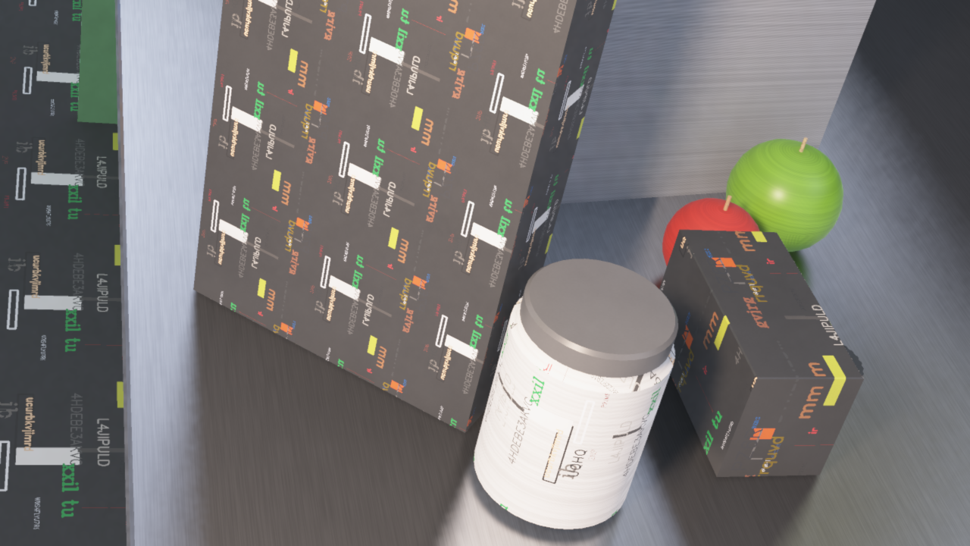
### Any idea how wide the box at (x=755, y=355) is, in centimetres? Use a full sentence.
Side to side, the width of the box at (x=755, y=355) is about 9.9 centimeters.

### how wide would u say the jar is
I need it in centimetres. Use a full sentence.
In reality, the jar is 8.2 centimeters wide.

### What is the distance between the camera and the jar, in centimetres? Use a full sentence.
The estimated depth of the jar from the camera is 72.5 centimeters.

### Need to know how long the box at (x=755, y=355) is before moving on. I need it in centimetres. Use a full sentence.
In the real world, the longest dimension of the box at (x=755, y=355) is about 15.6 centimeters.

